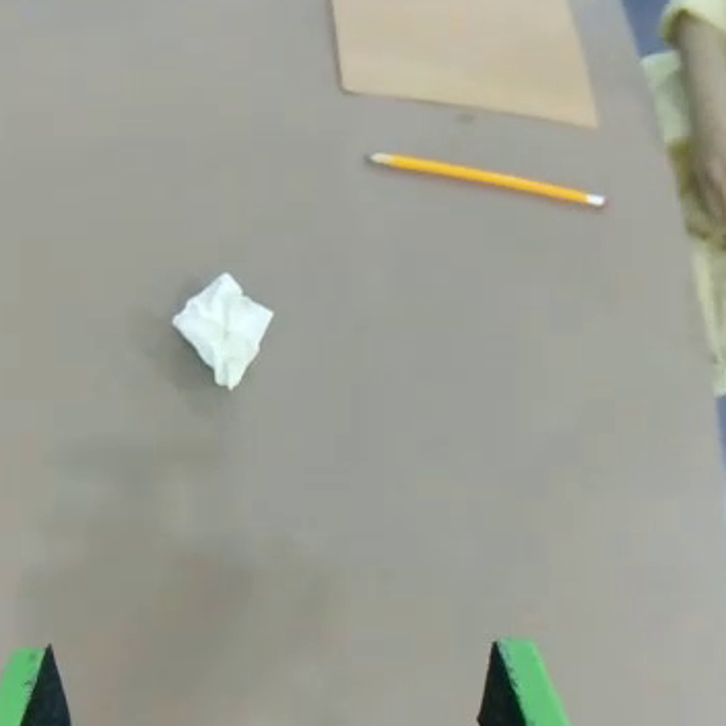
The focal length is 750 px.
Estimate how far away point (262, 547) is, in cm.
41.7
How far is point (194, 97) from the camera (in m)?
0.44
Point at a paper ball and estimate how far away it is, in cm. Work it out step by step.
Pixel: (225, 328)
Edge pixels: (188, 299), (254, 356)
Apparent span = sqrt((254 - 188)^2 + (356 - 299)^2) = 87 px
Actual span: about 4.8 cm
Depth = focal length * actual span / apparent span = 750 * 4.8 / 87 = 41.4 cm
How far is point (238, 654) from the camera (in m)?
0.41
